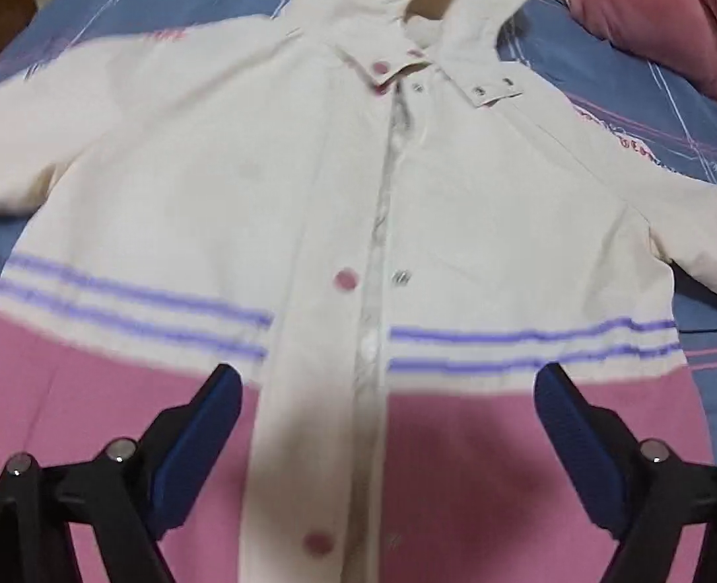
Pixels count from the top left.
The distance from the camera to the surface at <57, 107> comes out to 0.287 m.
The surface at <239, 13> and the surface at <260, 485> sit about 0.531 m from each other.
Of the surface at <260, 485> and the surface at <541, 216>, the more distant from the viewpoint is the surface at <541, 216>.
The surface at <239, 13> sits 0.429 m from the camera.
